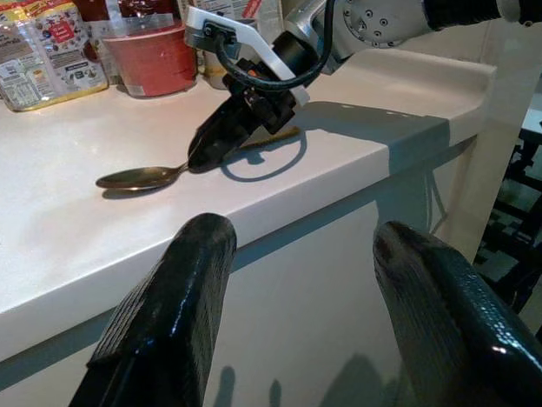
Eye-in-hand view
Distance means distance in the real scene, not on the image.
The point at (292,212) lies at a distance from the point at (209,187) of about 71 millimetres.
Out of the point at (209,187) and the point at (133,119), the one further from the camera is the point at (133,119).
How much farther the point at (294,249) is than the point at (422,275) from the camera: 256 millimetres.
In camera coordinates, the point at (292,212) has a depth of 287 millimetres.
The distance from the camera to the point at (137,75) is 483 millimetres.
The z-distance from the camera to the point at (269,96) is 286 millimetres.
